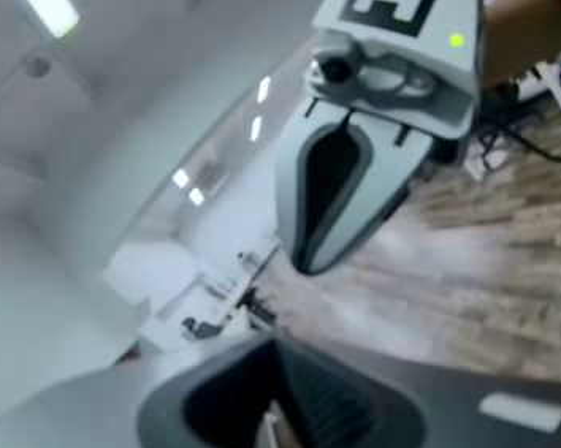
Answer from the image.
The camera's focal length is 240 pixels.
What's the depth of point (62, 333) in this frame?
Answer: Approx. 109.6 cm.
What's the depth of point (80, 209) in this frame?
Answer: Approx. 172.8 cm.
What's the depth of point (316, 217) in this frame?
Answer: Approx. 14.1 cm.
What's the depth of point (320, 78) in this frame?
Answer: Approx. 13.1 cm.
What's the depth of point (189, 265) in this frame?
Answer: Approx. 517.0 cm.
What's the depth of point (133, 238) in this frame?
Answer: Approx. 394.8 cm.
